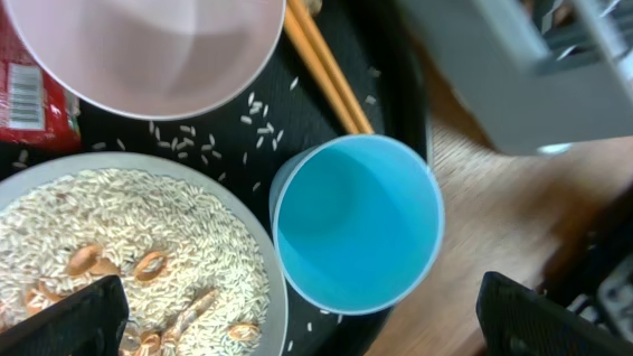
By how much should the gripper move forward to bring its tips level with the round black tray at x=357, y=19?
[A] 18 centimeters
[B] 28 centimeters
[A] 18 centimeters
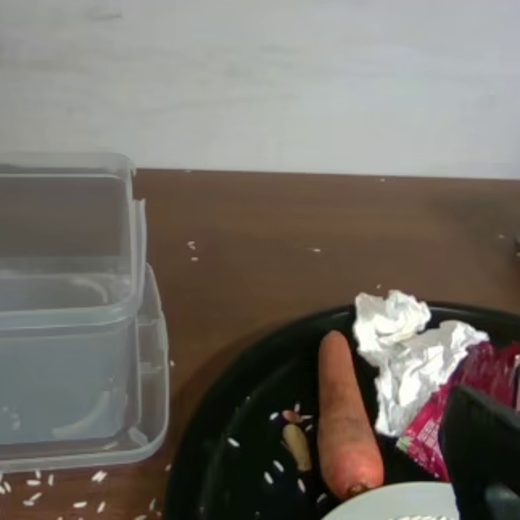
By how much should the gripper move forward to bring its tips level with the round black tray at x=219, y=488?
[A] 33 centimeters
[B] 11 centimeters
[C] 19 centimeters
[B] 11 centimeters
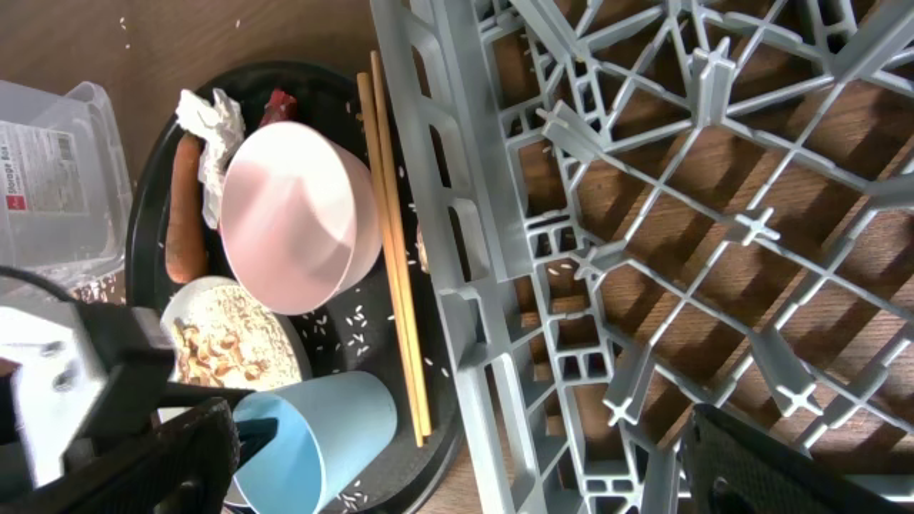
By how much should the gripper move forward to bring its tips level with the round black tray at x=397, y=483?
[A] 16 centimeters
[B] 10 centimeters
[A] 16 centimeters
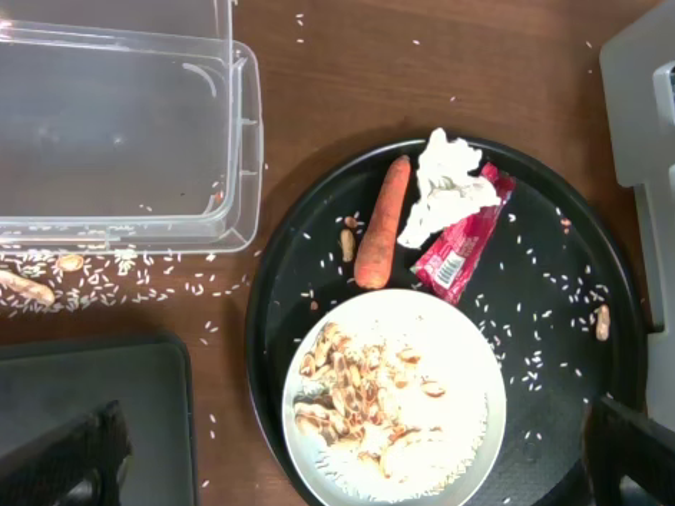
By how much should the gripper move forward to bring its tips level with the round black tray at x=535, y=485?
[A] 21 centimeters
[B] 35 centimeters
[A] 21 centimeters
